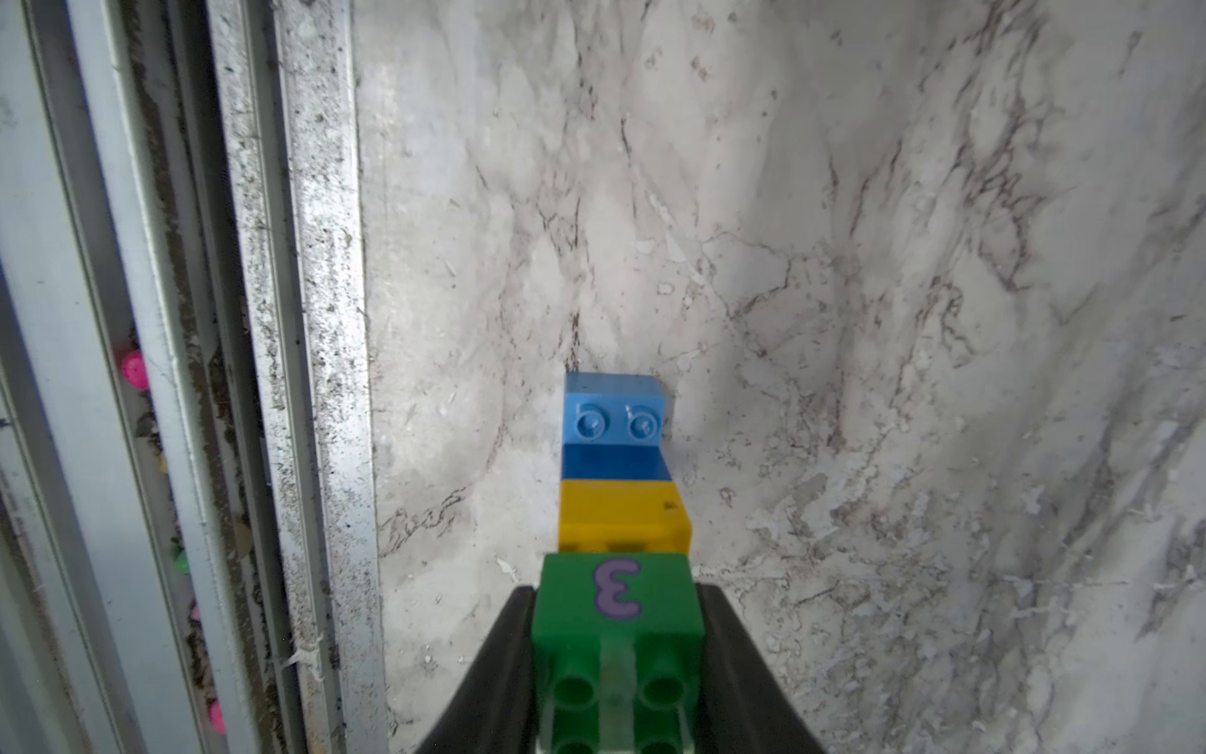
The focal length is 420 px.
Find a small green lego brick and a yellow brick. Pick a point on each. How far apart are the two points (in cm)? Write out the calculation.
Small green lego brick: pixel (617, 619), depth ≈ 7.9 cm
Yellow brick: pixel (617, 516), depth ≈ 10.6 cm
Offset in the image plane ≈ 0.9 cm
Depth offset = 10.6 - 7.9 = 2.7 cm
Total distance = √(offset in the image plane² + depth offset²) = √(0.9² + 2.7²) = 2.8 cm
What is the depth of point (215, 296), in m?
0.144
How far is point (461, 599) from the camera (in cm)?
17.0
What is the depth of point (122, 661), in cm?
15.9
